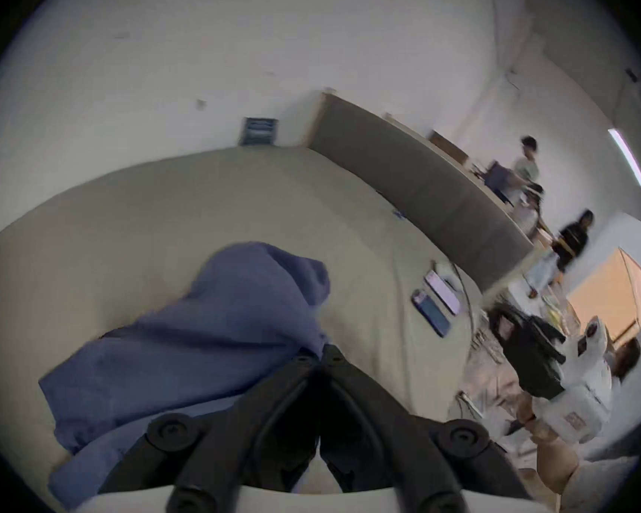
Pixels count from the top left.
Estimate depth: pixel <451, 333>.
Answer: Roughly 52.5 cm.
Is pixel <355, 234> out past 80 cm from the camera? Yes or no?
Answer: No.
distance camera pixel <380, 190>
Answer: Roughly 83.2 cm.
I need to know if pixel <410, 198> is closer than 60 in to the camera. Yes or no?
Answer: Yes.
